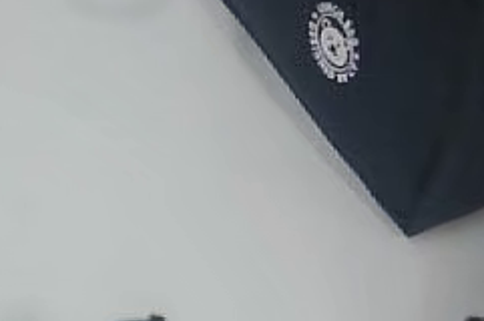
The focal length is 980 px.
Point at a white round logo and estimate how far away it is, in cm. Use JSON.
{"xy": [332, 37], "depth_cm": 35.1}
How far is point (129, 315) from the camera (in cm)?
34.8
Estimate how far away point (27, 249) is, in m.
0.36
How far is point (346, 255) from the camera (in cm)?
36.9
